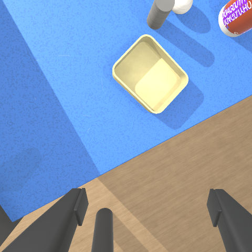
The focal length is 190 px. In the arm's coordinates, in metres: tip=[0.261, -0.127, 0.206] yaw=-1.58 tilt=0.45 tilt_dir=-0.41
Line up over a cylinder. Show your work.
Cylinder: pixel (159, 13)
Where the gripper would land: (122, 135)
Gap right in the picture ≈ 0.054 m
Gap up in the picture ≈ 0.206 m
Picture right, in the arm's axes = (cos(yaw), sin(yaw)) = (cos(-1.58), sin(-1.58)) = (-0.009, -1.000)
Picture up, in the arm's axes = (-sin(yaw), cos(yaw)) = (1.000, -0.009)
Move = gap right · picture right + gap up · picture up = 0.054 · (-0.009, -1.000) + 0.206 · (1.000, -0.009) = (0.206, -0.056) m
Target = tip + move = (0.261, -0.127) + (0.206, -0.056) = (0.467, -0.183) m
Distance to move = √(0.206² + (-0.056)²) = 0.213 m
Lined up before the move (within 0.02 m)? 0.213 ≥ 0.02, so no
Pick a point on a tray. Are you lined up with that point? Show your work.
Tray: pixel (149, 74)
Where the gripper would land: (122, 135)
Gap right in the picture ≈ 0.052 m
Gap up in the picture ≈ 0.118 m
Picture right, in the arm's axes = (cos(yaw), sin(yaw)) = (cos(-1.58), sin(-1.58)) = (-0.009, -1.000)
Picture up, in the arm's axes = (-sin(yaw), cos(yaw)) = (1.000, -0.009)
Move = gap right · picture right + gap up · picture up = 0.052 · (-0.009, -1.000) + 0.118 · (1.000, -0.009) = (0.118, -0.053) m
Target = tip + move = (0.261, -0.127) + (0.118, -0.053) = (0.379, -0.180) m
Distance to move = √(0.118² + (-0.053)²) = 0.129 m
Lined up (within 0.02 m)? 0.129 ≥ 0.02, so no
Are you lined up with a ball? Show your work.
Ball: pixel (182, 6)
Where the gripper would land: (122, 135)
Gap right in the picture ≈ 0.103 m
Gap up in the picture ≈ 0.234 m
Picture right, in the arm's axes = (cos(yaw), sin(yaw)) = (cos(-1.58), sin(-1.58)) = (-0.009, -1.000)
Picture up, in the arm's axes = (-sin(yaw), cos(yaw)) = (1.000, -0.009)
Move = gap right · picture right + gap up · picture up = 0.103 · (-0.009, -1.000) + 0.234 · (1.000, -0.009) = (0.233, -0.105) m
Target = tip + move = (0.261, -0.127) + (0.233, -0.105) = (0.494, -0.232) m
Distance to move = √(0.233² + (-0.105)²) = 0.256 m
Lined up (within 0.02 m)? 0.256 ≥ 0.02, so no
